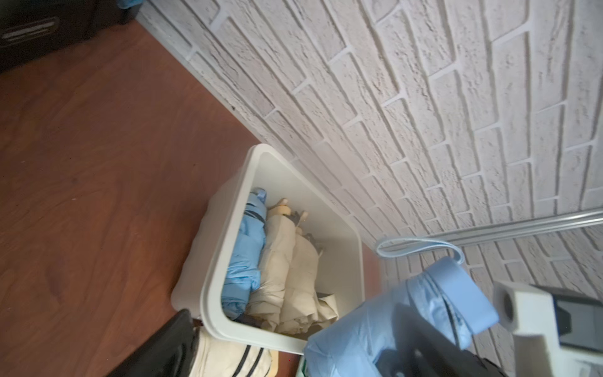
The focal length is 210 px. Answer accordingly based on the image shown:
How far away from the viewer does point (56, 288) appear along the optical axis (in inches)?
8.20

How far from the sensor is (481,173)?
560 mm

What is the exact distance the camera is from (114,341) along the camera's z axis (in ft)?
0.749

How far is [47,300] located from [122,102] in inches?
9.59

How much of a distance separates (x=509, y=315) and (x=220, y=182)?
406mm

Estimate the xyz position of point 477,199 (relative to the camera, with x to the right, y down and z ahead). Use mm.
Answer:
(550, 15, 641)

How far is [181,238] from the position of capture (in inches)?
12.23

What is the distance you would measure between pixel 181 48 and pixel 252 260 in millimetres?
417

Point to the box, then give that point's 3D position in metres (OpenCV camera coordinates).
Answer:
(228,241), at (-0.065, 0.042, 0.200)

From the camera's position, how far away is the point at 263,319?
0.280 meters

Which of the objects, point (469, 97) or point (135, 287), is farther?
point (469, 97)

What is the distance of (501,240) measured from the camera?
27.30 inches

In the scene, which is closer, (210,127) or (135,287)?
(135,287)

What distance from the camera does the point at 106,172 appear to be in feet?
0.872

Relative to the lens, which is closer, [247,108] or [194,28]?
[194,28]

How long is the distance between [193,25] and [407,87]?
42.6 cm

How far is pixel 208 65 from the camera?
44.0 centimetres

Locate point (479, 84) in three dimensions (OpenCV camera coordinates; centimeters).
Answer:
(35.0, -19.8, 40.4)
